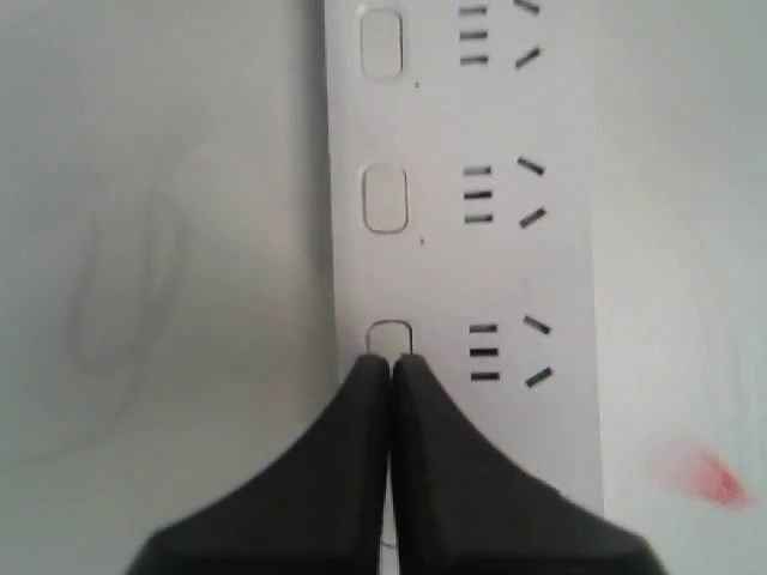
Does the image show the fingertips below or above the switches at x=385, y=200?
In the image, the fingertips are below the switches at x=385, y=200.
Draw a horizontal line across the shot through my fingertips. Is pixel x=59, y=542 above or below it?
In the shot, pixel x=59, y=542 is below the fingertips.
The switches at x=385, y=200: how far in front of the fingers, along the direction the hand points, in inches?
Roughly 2 in ahead of the tips.
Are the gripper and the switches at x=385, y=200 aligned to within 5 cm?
yes
